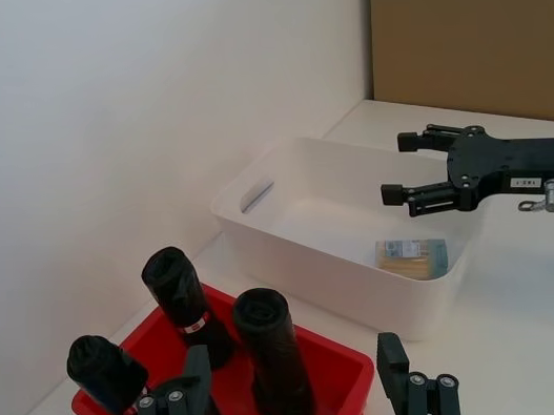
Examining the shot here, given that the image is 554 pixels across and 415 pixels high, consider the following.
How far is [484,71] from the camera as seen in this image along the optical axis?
2.524 ft

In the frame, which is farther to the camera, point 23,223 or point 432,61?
point 432,61

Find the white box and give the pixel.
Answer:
(285, 233)

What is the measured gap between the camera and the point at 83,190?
1.496 feet

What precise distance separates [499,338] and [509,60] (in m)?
0.529

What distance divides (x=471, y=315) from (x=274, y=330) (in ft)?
0.899

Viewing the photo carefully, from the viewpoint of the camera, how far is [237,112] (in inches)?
24.54

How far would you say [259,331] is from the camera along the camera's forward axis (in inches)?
11.97

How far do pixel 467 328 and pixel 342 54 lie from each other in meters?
0.583

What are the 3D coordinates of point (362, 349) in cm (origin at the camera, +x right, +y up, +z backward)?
(9.4, -15.7, -45.5)

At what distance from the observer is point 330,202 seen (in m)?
0.642

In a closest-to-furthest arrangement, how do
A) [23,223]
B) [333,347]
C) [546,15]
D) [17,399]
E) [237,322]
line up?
1. [237,322]
2. [333,347]
3. [23,223]
4. [17,399]
5. [546,15]

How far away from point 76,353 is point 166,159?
0.282 metres

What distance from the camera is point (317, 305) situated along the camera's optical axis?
1.643 feet

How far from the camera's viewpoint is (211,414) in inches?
11.09

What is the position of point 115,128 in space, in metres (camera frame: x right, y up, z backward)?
(-0.183, 0.089, -0.469)

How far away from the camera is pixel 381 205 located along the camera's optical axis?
592 mm
